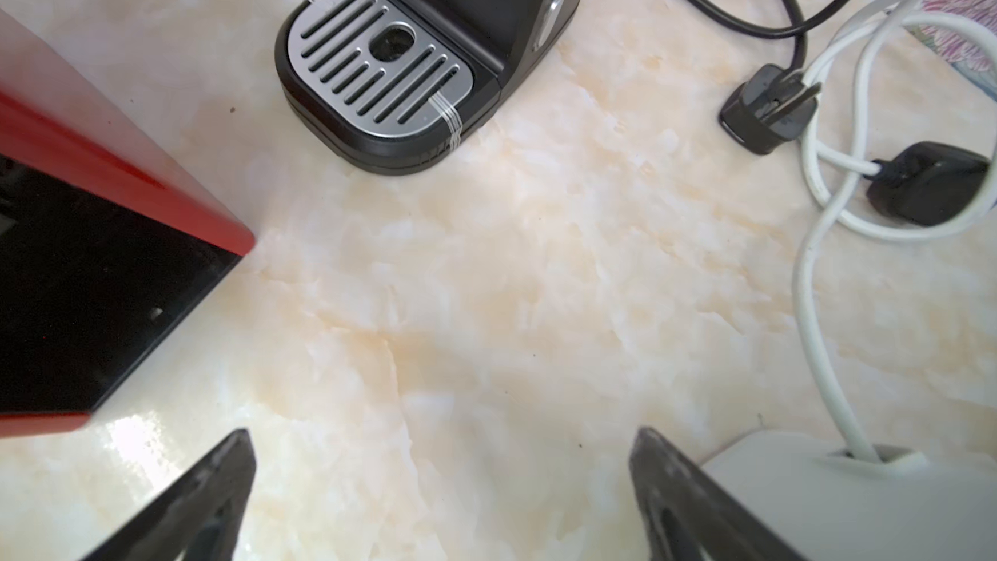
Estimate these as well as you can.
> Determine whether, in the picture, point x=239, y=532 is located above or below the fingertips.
Below
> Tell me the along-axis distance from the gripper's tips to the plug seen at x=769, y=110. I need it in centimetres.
Approx. 17.5 centimetres
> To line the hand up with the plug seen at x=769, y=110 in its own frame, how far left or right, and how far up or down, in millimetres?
194 millimetres right, then 49 millimetres up
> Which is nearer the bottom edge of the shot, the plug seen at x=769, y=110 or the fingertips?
The fingertips
